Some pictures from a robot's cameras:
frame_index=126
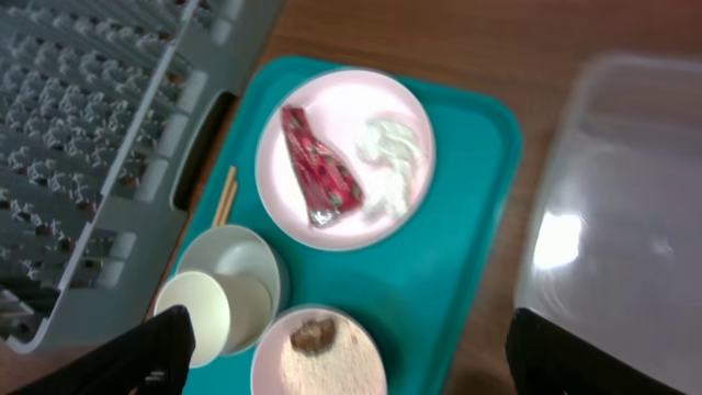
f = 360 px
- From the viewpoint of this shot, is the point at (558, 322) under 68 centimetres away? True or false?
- true
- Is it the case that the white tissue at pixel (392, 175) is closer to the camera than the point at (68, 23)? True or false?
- true
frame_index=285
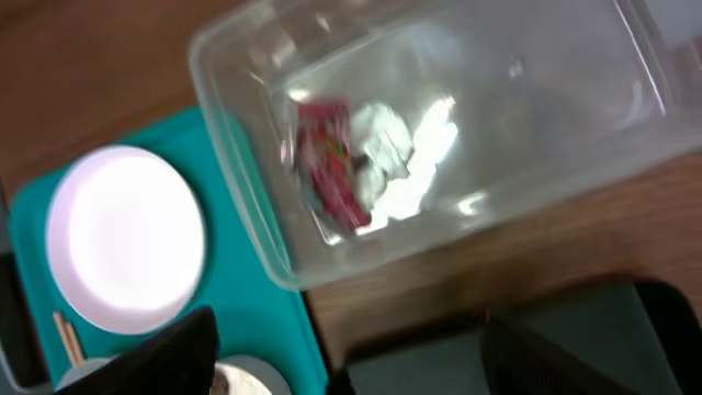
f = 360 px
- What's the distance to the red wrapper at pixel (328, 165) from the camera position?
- 29.5 centimetres
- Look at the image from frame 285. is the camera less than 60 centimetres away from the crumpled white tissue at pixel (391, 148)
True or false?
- true
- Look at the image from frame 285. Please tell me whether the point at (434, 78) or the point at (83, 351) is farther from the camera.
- the point at (83, 351)
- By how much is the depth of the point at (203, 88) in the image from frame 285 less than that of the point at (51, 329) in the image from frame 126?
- 8.8 centimetres
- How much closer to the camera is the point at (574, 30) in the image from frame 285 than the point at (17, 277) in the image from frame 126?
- 15.4 centimetres
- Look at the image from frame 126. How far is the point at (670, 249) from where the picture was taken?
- 27.0 centimetres
